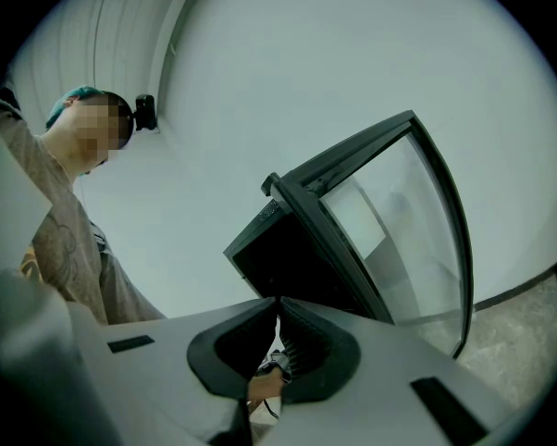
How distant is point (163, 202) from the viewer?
0.898m

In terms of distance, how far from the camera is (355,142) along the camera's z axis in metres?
0.156

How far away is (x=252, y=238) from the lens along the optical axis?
0.315 m

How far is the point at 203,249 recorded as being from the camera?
923 millimetres

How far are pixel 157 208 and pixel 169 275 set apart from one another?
503mm

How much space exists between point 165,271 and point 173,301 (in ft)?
0.642

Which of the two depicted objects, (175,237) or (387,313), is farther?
(175,237)

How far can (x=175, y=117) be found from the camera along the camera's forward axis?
91.4cm

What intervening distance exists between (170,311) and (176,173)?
3.557ft

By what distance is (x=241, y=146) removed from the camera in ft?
2.311

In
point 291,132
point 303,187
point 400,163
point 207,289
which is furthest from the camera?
point 207,289

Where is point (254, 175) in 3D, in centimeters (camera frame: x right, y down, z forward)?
(-12.7, -25.7, 72.6)

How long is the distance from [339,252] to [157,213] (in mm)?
1192

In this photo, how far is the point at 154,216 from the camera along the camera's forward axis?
0.827m

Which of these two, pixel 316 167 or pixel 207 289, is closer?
pixel 316 167

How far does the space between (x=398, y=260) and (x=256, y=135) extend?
2.857ft

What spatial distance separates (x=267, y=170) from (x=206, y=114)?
0.638 m

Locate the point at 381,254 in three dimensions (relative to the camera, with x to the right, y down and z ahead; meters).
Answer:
(0.423, 0.130, 0.488)

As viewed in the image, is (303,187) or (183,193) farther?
(183,193)

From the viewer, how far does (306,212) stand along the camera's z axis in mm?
139

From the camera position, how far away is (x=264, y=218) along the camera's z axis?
0.258 m

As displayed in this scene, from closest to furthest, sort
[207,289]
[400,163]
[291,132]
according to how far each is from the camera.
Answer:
[400,163] → [291,132] → [207,289]

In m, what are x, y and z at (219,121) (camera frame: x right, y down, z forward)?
(-0.362, -0.625, 0.718)
